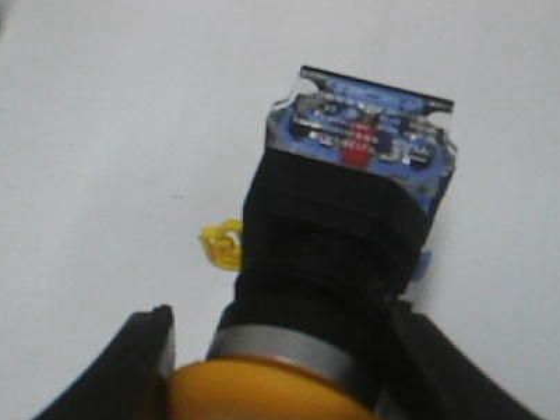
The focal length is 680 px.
Does point (360, 240) lie beyond 20cm of the camera? Write 1 for yes and 0 for no.
0
Estimate how far point (286, 243) lies from point (102, 64) in the physical scene. (Unit: centimetres) Tell me briefly.
Looks like 17.5cm.
Quick one: depth of point (102, 64) in centimetres? Answer in a sentence.
It's about 26.5cm away.
what depth is point (256, 328) at
(Unit: centimetres) Answer in a sentence.
Its depth is about 10.4cm.
Distance from camera: which is greater, point (286, 243) or point (370, 31)? Answer in a sentence.
I think point (370, 31).
How far off is point (256, 328) from point (360, 240) in centimetres? Tell me briefly.
2.5cm
Need the camera-distance difference: point (219, 95) minus point (490, 362). (Unit: centimetres) Tell me briefly.
Roughly 6.4cm.
Straight-line distance, point (219, 95) to point (370, 31) in centimetres? Tell me briefly.
Just about 6.1cm.
